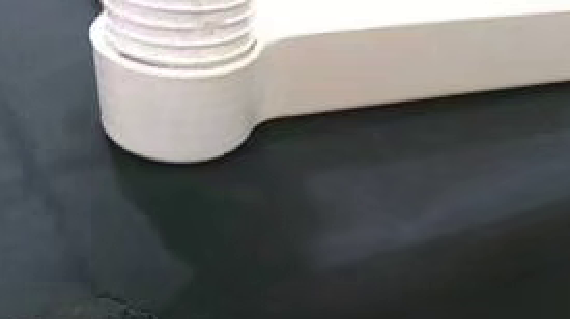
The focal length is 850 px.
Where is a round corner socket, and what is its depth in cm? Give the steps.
Position in the image: (171, 114)
Opposite edges: (99, 81), (259, 114)
Apparent size = √((259 - 99)² + (114 - 81)²) = 163 px
True size ≈ 6.1 cm
Depth = focal length × true size / apparent size = 850 × 6.1 / 163 = 31.8 cm
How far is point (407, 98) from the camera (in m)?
0.36
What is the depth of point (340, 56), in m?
0.33
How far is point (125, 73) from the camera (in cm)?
27.7
